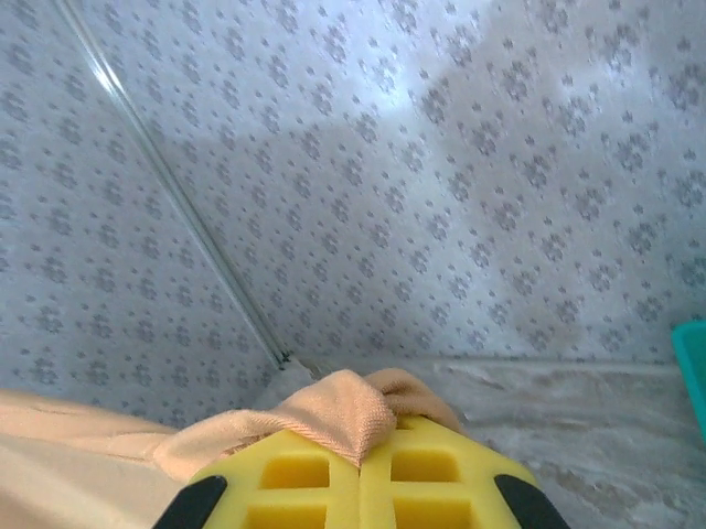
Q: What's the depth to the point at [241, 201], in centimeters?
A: ~90.1 centimeters
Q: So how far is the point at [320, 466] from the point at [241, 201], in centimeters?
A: ~88.0 centimeters
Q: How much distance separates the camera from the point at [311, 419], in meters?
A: ~0.079 meters
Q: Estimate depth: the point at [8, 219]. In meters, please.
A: ~0.696 meters
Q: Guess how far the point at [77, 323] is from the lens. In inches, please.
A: ~30.1 inches
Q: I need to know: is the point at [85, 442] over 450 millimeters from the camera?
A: no
